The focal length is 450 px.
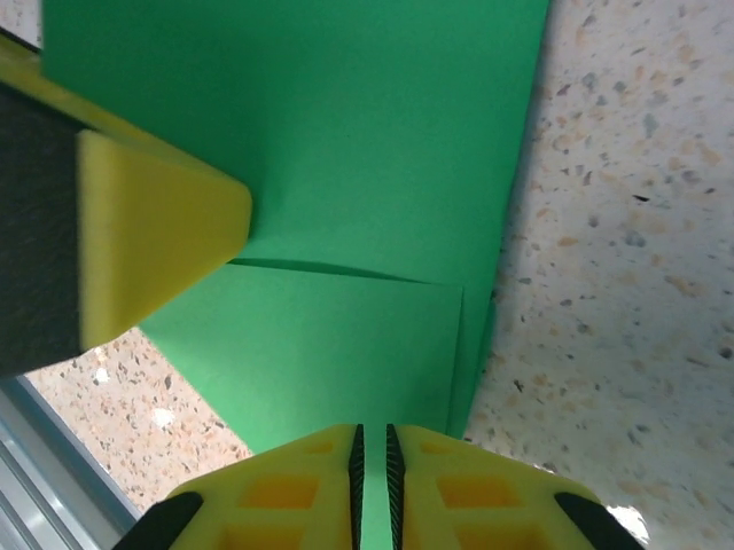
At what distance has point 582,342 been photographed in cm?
9.9

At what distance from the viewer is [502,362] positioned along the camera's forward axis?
10.7 centimetres

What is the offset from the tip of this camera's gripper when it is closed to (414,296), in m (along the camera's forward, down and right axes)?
(0.012, -0.031, 0.009)

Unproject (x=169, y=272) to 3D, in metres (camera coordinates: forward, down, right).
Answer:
(0.080, -0.001, -0.036)

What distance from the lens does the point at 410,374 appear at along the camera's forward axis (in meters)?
0.110

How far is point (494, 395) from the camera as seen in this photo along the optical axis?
109mm

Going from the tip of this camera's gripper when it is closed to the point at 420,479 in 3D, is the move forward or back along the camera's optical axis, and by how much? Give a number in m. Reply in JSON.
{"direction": "back", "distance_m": 0.027}

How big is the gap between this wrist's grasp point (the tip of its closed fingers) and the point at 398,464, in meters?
0.016

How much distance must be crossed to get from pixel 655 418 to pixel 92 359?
204 mm

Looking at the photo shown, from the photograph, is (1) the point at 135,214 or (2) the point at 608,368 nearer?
(1) the point at 135,214

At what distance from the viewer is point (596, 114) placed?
0.093 metres

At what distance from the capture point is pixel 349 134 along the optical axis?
10.0cm

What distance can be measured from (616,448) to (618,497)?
0.011 metres

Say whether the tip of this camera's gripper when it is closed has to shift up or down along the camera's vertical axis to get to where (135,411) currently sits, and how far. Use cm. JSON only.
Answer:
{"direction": "down", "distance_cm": 1.9}

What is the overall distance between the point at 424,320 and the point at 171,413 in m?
0.116

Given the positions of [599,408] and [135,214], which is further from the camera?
[599,408]

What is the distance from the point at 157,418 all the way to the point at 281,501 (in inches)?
4.93

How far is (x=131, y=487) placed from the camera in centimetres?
18.7

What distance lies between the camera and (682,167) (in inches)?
3.41

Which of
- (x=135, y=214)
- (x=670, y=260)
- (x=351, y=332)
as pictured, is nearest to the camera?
(x=135, y=214)

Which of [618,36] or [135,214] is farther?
[618,36]

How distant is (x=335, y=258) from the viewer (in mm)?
107

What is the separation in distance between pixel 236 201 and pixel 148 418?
0.412ft

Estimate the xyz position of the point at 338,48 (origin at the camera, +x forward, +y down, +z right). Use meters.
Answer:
(0.097, -0.050, -0.006)

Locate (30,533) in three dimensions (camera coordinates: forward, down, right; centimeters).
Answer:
(23.6, 13.4, -17.9)

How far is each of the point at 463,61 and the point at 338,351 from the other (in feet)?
0.235

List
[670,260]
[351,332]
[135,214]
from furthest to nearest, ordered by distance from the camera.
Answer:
1. [351,332]
2. [670,260]
3. [135,214]
